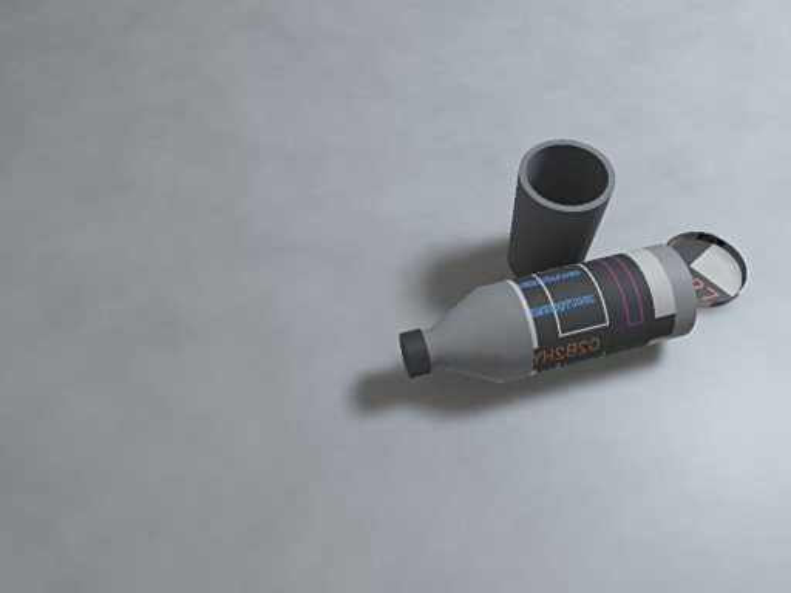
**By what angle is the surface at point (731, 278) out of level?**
0°

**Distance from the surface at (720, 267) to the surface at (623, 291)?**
128 mm

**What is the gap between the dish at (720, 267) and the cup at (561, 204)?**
55 mm

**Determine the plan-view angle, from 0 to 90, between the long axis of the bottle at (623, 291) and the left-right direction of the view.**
15°

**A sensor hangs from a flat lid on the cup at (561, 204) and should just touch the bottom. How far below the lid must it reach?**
90 mm

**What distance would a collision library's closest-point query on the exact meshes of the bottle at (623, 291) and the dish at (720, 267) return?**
16 mm

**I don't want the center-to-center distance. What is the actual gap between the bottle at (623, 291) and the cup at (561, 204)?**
6 mm

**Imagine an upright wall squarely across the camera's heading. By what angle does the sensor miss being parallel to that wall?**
57°

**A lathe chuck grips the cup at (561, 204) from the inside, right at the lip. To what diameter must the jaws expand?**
53 mm

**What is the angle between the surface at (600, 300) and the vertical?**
70°

